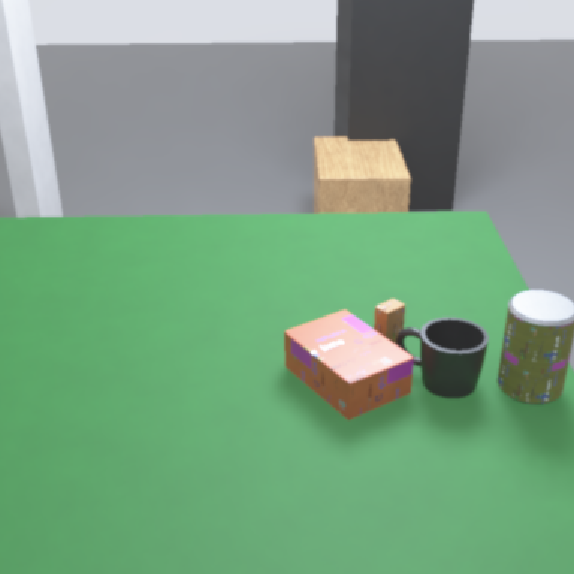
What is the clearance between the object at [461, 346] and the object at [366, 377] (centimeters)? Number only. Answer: 1.4
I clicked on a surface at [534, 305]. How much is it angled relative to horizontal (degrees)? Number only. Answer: 0
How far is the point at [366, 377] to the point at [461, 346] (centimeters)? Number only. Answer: 14.7
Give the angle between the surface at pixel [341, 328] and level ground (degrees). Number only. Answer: 0
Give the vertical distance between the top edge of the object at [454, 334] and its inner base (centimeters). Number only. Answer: 6.4
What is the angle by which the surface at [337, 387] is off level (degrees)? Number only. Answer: 90
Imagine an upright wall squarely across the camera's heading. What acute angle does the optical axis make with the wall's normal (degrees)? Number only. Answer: 29
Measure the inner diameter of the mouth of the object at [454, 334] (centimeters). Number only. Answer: 6.7
